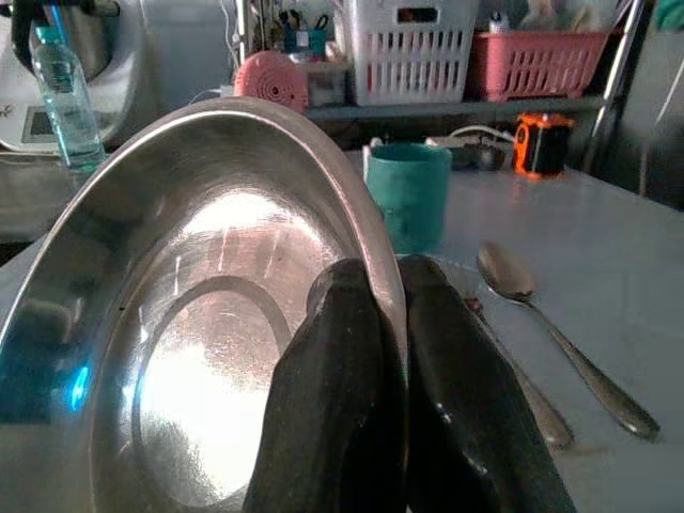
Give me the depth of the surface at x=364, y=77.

29.9 inches

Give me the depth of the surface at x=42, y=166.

31.0 inches

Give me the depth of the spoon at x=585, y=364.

10.2 inches

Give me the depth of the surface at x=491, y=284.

13.3 inches

